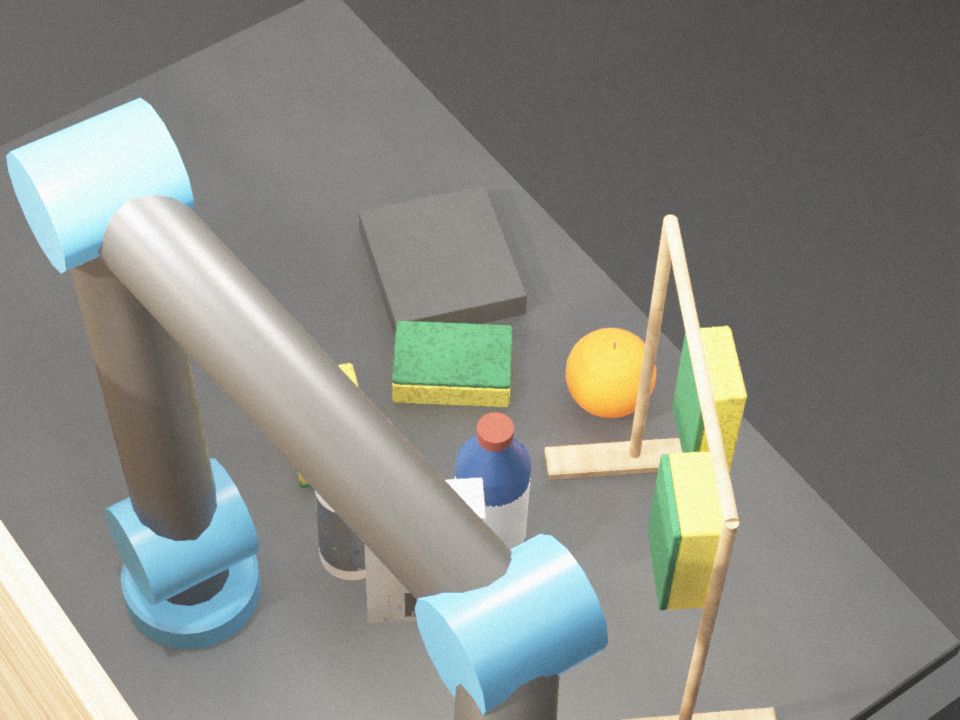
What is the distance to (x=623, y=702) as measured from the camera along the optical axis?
1721 millimetres

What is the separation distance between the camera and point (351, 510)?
1350 mm

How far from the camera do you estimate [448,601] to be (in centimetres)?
133.0

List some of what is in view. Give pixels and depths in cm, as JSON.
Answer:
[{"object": "sponge", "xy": [452, 364], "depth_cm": 188.0}]

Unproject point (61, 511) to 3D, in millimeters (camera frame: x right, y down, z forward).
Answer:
(-372, 135, 1818)

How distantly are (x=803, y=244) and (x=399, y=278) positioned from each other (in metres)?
1.206

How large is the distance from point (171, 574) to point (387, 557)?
0.355 metres

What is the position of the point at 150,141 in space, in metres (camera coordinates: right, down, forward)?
(-0.220, -0.146, 1.366)

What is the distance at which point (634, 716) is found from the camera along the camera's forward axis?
1.714 meters

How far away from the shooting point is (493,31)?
3.256 m

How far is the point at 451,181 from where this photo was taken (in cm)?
205.8

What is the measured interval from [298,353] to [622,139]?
1833 millimetres

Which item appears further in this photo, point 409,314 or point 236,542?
point 409,314

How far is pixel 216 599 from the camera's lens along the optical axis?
173.0 cm

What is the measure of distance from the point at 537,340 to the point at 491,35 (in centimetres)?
140.0

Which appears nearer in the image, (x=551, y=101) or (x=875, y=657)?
(x=875, y=657)

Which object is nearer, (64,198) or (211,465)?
(64,198)

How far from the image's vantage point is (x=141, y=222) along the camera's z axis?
4.458ft
